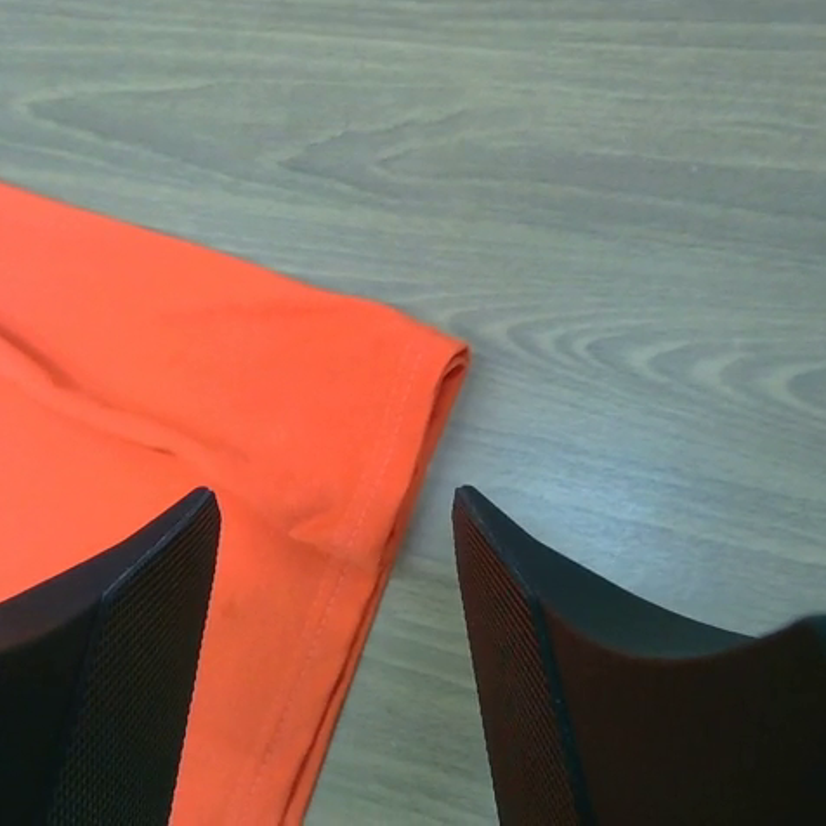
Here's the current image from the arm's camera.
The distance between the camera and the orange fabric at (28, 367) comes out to 28 centimeters.
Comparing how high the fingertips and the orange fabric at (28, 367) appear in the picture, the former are lower.
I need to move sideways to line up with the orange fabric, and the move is 13 centimeters to the left.
